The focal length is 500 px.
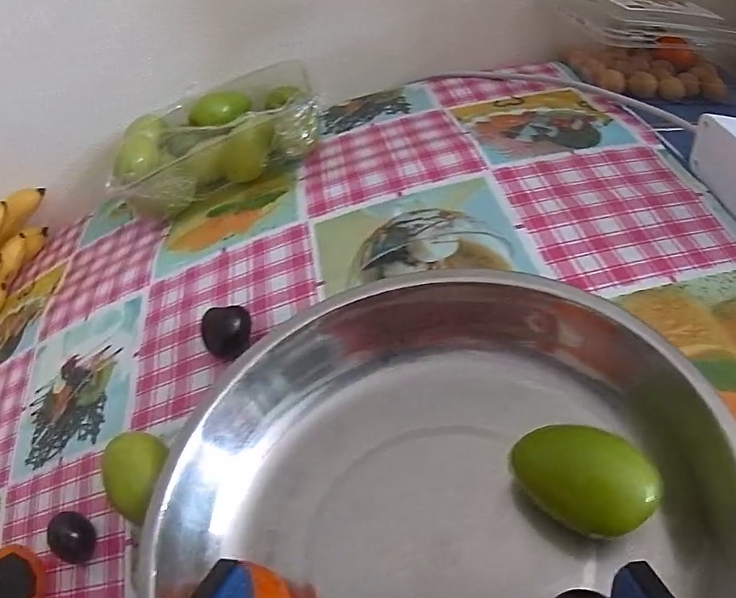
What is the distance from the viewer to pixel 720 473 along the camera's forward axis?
0.434 feet

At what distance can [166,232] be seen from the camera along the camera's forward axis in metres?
0.388

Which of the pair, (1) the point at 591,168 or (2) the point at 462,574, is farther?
(1) the point at 591,168

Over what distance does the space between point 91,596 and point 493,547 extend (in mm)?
201

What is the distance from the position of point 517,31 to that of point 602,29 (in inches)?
5.16

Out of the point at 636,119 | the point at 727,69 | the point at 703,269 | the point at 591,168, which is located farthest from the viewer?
the point at 727,69

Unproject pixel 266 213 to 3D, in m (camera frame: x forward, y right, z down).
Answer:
(0.349, -0.072, -0.063)

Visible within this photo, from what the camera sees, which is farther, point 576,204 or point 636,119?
point 636,119

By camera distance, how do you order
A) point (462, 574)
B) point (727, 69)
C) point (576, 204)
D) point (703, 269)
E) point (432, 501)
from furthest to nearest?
1. point (727, 69)
2. point (576, 204)
3. point (703, 269)
4. point (432, 501)
5. point (462, 574)

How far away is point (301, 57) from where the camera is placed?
0.442 metres

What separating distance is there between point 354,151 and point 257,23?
18.1 centimetres

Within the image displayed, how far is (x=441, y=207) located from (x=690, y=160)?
181 millimetres

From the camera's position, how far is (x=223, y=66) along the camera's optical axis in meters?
0.438

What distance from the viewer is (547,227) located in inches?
10.72

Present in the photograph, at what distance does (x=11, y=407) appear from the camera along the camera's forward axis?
0.309 meters

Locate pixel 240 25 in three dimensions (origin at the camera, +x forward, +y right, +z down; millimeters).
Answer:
(415, -126, -269)

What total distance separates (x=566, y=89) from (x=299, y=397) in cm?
36.5

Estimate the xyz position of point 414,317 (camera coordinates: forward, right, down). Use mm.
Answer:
(223, 21, 8)

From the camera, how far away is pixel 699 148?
27.3cm

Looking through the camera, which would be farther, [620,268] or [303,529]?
[620,268]

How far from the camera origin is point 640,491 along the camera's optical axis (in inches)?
5.25

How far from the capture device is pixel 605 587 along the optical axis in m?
0.139
